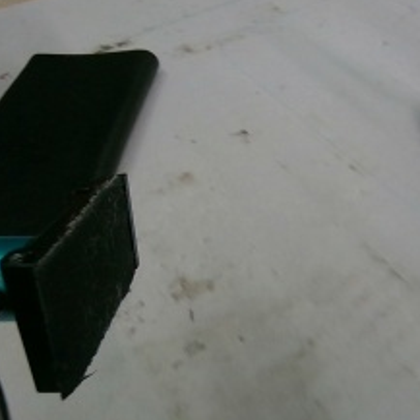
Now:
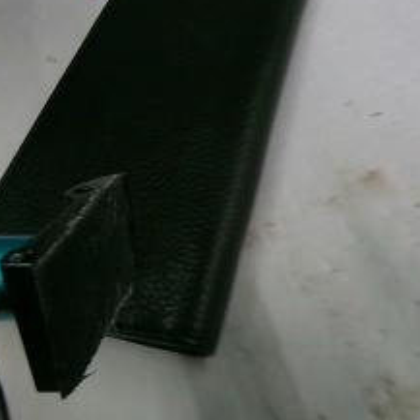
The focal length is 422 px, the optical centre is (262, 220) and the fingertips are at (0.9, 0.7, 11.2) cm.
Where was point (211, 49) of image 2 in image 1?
[85, 107]
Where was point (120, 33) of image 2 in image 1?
[22, 100]
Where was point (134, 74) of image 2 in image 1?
[30, 124]
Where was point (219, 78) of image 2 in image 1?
[88, 123]
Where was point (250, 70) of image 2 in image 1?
[109, 117]
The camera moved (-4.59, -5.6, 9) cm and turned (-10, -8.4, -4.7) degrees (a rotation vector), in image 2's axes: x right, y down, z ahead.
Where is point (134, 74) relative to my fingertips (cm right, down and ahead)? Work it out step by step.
In image 1: (30, 124)
Lens distortion: small
With the camera's turn undone = (30, 124) rotated by (10, 8.4, 4.7) degrees = (106, 35)
Disparity in y = 35 - 74 = -39 px
Pixels from centre = 35 - 220 = -185 px
Depth = (focal length * move down - pixels from centre * move ahead) / disparity = (422 * (-5.6) - (-185) * 9) / (-39) = (-2363.2 - (-1665)) / (-39) = -698.2 / (-39) = 17.9 cm
Right of the camera = (x - centre x) * depth / focal length = (134 - 262) * 17.9 / 422 = -5.4 cm
Down from the camera = (y - centre y) * depth / focal length = (74 - 220) * 17.9 / 422 = -6.2 cm
Offset = (right, down, depth) - fingertips = (-5.4, -6.2, 17.9) - (0.9, 0.7, 11.2) = (-6.3, -6.9, 6.7) cm
If I closed now, would that point be between the fingertips? no
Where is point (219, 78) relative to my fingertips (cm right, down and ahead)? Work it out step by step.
In image 1: (88, 123)
Lens distortion: small
With the camera's turn undone = (88, 123) rotated by (10, 8.4, 4.7) degrees = (160, 36)
Disparity in x = 160 - 219 = -59 px
Pixels from centre = 160 - 262 = -102 px
Depth = (focal length * move right - pixels from centre * move ahead) / disparity = (422 * (-4.59) - (-102) * 9) / (-59) = (-1936.98 - (-918)) / (-59) = -1018.98 / (-59) = 17.3 cm
Right of the camera = (x - centre x) * depth / focal length = (219 - 262) * 17.3 / 422 = -1.8 cm
Down from the camera = (y - centre y) * depth / focal length = (78 - 220) * 17.3 / 422 = -5.8 cm
Offset = (right, down, depth) - fingertips = (-1.8, -5.8, 17.3) - (0.9, 0.7, 11.2) = (-2.7, -6.5, 6.1) cm
If I closed now, would that point be between the fingertips? no
